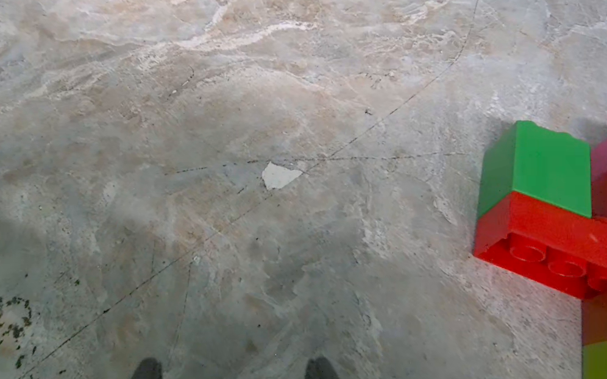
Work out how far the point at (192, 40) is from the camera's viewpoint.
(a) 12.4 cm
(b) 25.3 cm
b
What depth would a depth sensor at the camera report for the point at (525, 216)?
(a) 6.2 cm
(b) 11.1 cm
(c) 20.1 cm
c
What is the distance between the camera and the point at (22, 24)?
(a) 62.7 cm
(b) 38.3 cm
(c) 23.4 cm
c
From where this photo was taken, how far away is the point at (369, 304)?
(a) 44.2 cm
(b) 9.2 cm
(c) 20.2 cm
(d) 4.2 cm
c
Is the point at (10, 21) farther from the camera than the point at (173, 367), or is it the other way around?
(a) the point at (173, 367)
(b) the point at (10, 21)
b
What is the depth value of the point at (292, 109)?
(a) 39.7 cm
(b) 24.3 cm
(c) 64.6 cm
b
